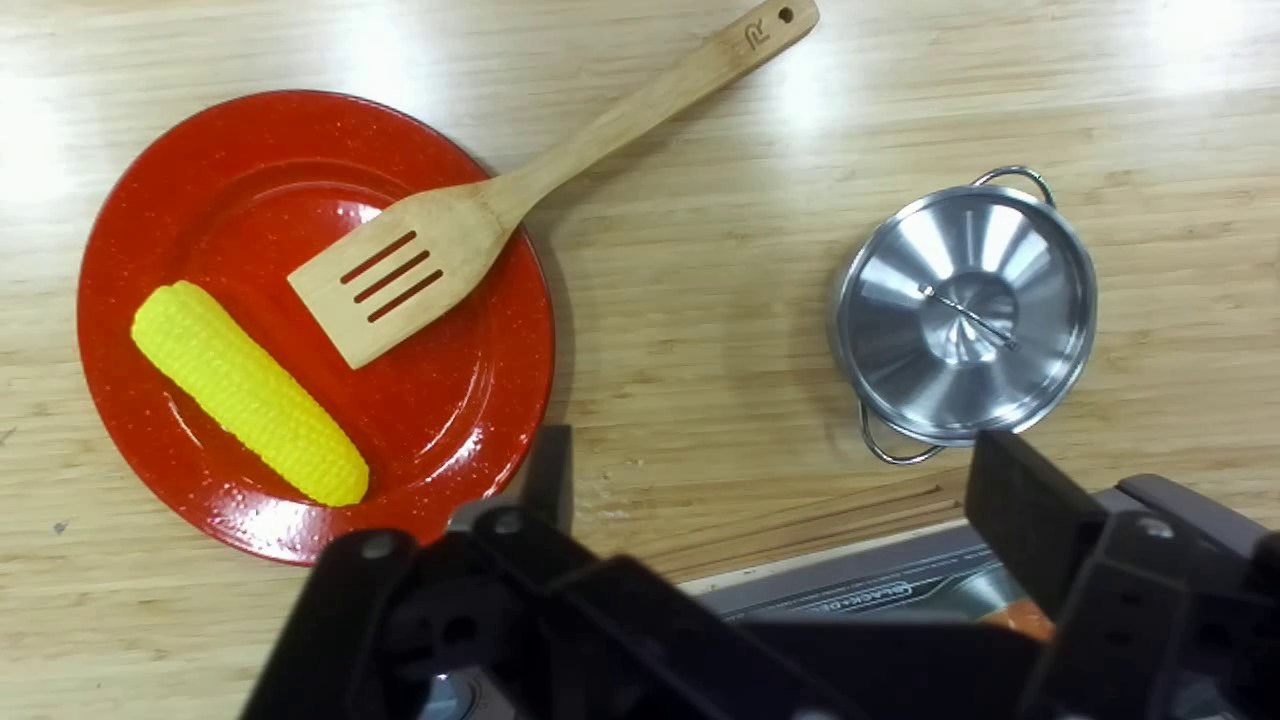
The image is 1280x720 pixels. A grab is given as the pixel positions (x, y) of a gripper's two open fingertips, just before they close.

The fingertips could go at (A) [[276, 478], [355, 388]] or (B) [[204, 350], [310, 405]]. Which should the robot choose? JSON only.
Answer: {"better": "A", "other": "too_narrow"}

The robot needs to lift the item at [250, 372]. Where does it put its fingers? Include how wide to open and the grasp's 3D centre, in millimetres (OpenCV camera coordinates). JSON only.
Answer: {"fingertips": [[247, 452], [334, 363]], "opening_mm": 74, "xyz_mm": [-193, 25, 405]}

